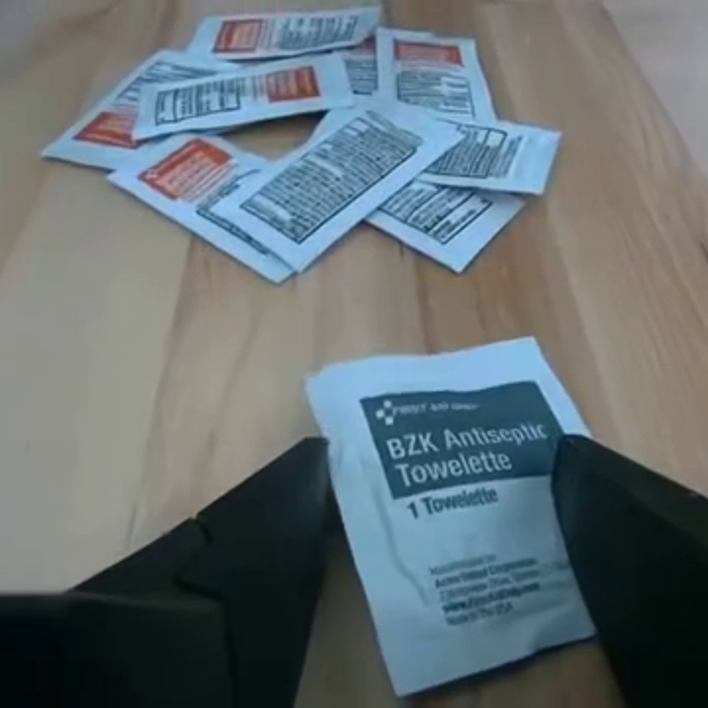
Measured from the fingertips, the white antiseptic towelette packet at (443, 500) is 0.2 in away.
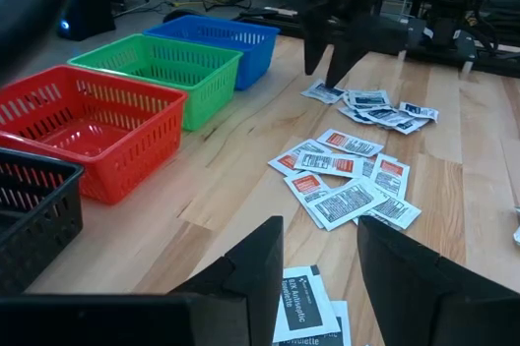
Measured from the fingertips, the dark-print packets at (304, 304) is 4.1 in away.
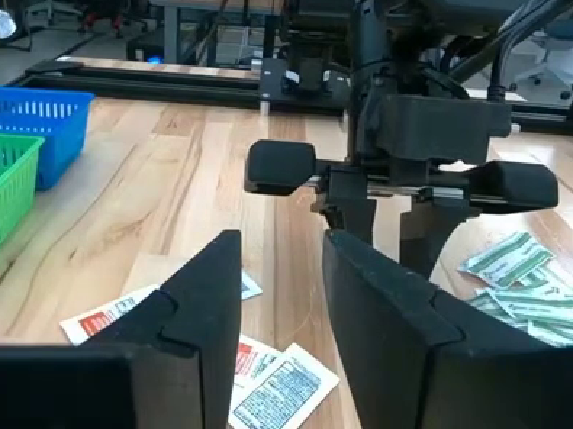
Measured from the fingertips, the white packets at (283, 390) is 6.2 in away.
